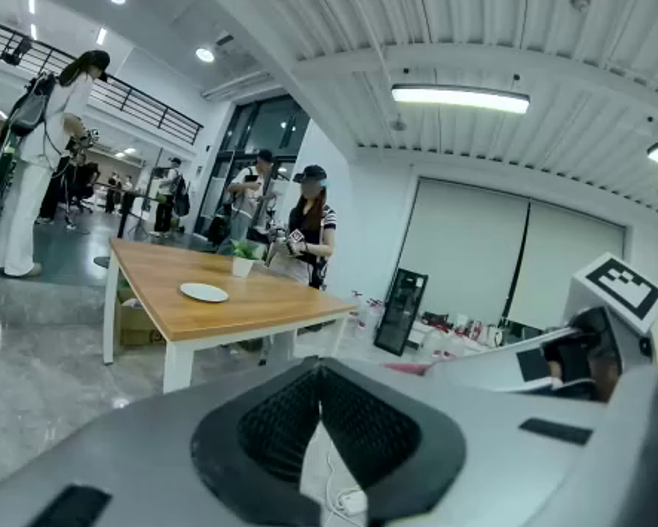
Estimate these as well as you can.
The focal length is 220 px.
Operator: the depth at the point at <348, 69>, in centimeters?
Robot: The point at <348, 69> sits about 179 cm away.
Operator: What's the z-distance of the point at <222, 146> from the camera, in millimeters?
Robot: Maybe 5469 mm.
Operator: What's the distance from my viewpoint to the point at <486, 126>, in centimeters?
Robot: It's roughly 224 cm from the lens.
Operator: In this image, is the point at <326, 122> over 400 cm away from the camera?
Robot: No
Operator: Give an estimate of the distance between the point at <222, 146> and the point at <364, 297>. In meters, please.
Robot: Looks like 5.61 m.
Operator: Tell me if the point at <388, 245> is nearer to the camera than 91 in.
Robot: No
